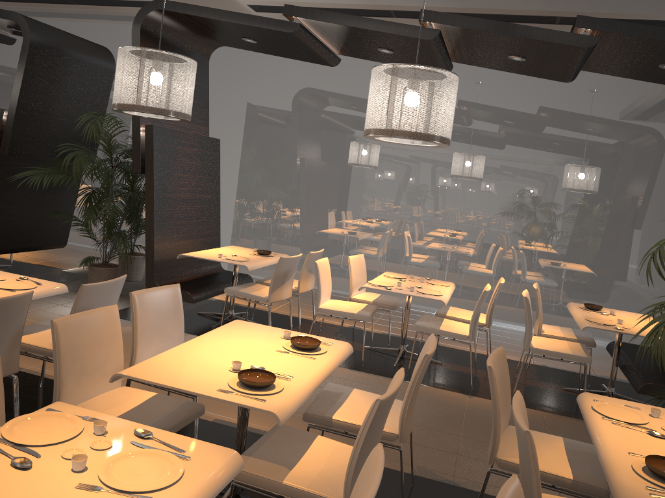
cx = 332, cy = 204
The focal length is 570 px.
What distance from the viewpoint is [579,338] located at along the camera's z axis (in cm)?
532

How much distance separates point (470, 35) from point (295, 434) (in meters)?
3.73

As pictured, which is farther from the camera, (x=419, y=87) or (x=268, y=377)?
(x=419, y=87)

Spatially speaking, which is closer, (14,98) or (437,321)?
(437,321)

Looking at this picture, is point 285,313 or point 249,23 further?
point 285,313

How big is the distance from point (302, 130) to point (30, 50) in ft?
11.9

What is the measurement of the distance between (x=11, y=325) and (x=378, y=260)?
5.59 m

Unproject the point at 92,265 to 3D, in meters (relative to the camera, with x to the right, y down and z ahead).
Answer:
(-2.76, 0.71, 6.59)

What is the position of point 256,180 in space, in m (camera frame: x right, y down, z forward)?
(-1.13, -0.35, 8.57)

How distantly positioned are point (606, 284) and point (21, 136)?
7141mm

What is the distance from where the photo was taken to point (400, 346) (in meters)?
5.68

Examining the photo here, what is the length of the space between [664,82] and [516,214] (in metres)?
2.52

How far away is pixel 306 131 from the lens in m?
8.35

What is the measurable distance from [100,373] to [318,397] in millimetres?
1125

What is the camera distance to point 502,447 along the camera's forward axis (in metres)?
2.79

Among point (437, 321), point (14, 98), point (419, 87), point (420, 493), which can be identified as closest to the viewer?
point (420, 493)

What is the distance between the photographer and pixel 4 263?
765 cm

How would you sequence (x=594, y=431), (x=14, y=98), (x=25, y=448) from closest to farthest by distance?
(x=25, y=448), (x=594, y=431), (x=14, y=98)

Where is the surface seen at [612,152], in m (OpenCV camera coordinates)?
(3.51, -0.65, 7.22)

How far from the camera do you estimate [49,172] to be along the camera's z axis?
6139mm

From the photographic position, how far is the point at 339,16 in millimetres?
5113

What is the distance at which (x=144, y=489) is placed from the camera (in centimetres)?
160

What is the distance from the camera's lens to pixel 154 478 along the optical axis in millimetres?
1667
